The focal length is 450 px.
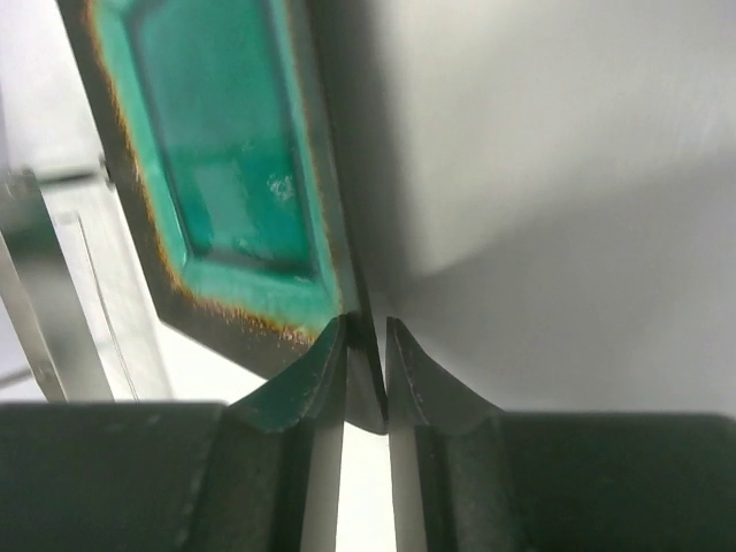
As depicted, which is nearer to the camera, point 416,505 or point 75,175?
point 416,505

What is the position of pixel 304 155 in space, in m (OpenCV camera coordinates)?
(-0.021, -0.040, 0.143)

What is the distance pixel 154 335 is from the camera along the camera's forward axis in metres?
0.388

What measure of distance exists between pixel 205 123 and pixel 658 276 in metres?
0.168

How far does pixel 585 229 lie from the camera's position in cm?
10.2

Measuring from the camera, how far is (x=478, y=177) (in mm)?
118

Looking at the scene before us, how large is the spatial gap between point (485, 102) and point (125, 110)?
200 millimetres

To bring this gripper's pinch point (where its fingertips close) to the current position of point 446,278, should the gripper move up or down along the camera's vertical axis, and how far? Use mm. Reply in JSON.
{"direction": "up", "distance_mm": 19}

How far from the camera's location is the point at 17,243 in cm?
30.1

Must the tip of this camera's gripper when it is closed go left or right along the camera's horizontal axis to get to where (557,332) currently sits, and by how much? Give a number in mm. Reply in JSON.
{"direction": "right", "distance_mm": 50}

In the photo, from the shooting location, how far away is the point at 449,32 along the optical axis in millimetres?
112

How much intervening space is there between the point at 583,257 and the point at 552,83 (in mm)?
40

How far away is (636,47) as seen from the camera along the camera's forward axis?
0.279ft

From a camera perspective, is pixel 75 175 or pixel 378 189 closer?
pixel 378 189

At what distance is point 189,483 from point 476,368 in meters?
0.117

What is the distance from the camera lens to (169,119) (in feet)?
0.661

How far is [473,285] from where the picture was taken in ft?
0.426

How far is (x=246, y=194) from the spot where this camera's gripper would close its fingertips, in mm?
75

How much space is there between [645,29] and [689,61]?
0.033 feet

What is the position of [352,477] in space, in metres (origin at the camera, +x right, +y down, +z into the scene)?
(-0.008, 0.094, 0.214)

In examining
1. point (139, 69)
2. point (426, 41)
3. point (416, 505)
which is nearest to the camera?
point (416, 505)

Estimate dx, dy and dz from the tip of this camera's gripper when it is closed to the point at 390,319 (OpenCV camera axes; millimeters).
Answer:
(8, -5, -3)

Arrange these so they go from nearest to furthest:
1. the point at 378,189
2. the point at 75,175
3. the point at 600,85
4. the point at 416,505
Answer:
the point at 416,505
the point at 600,85
the point at 378,189
the point at 75,175

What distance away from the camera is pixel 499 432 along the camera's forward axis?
0.107 feet

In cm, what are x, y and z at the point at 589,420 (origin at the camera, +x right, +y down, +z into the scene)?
(1.6, 1.0, 3.3)

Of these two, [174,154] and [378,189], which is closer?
[378,189]

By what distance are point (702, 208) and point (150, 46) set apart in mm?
209
